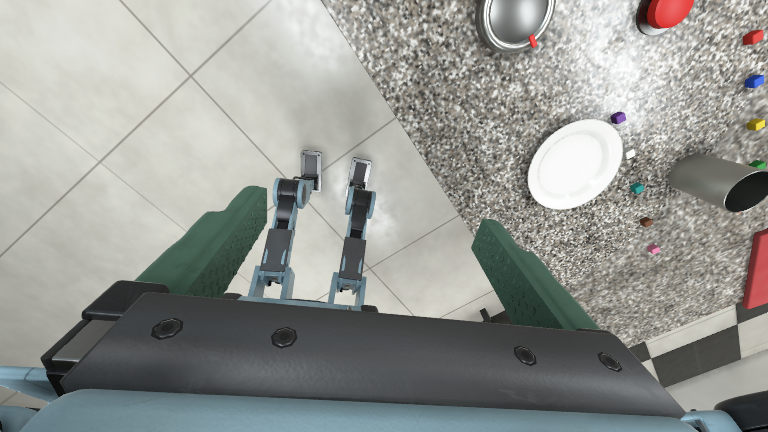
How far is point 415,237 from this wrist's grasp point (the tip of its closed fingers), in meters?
1.43

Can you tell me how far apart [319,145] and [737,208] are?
124.7 cm

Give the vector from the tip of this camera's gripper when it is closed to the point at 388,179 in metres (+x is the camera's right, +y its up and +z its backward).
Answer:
(0.025, 0.178, -1.243)

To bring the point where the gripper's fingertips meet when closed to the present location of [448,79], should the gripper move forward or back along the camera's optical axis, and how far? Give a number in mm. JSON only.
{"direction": "forward", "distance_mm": 333}

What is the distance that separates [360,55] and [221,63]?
95.5 centimetres

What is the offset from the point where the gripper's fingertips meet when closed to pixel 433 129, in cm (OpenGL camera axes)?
(9.3, 15.9, -37.1)

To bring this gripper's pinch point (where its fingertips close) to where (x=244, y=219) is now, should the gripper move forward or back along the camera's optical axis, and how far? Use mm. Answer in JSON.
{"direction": "back", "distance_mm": 38}

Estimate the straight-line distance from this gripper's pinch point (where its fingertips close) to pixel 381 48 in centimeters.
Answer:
40.6

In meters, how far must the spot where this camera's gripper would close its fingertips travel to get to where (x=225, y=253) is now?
0.07

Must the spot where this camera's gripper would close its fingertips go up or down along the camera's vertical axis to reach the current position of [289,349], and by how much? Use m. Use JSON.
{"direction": "down", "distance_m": 0.023}

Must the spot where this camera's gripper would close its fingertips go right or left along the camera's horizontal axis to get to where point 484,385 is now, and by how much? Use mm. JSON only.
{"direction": "right", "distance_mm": 23}

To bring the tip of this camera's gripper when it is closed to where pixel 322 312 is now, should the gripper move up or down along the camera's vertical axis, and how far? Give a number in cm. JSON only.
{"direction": "down", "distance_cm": 1.9}

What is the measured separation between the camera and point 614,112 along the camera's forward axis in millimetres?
528

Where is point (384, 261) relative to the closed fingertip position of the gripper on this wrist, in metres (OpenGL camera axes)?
(0.007, -0.254, -1.475)

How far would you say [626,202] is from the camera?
2.037 feet

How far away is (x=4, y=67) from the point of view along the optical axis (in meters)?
1.09

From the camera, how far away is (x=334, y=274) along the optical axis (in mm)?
800

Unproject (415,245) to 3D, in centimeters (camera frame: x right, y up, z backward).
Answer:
(17.3, -16.2, -158.8)

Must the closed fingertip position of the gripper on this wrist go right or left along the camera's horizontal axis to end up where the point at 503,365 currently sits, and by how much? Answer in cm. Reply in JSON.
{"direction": "right", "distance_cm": 2.8}

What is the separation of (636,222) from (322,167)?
1129 millimetres
